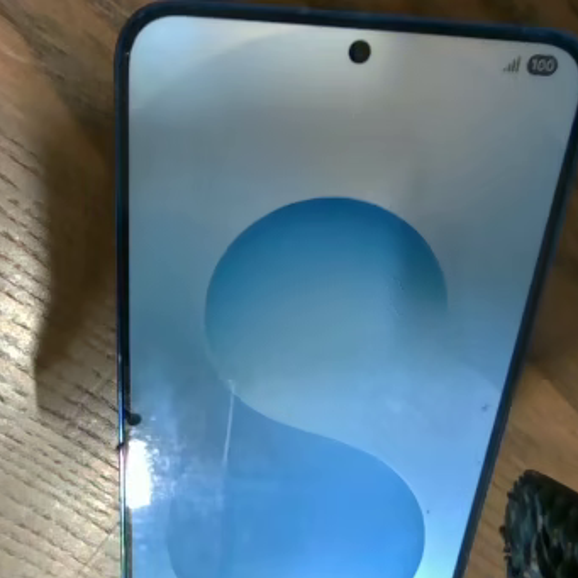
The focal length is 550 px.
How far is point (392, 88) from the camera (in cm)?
8.8
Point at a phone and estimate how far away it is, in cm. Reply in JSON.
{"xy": [348, 144], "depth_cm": 9.1}
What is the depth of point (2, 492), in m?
0.125
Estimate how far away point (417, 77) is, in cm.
8.7
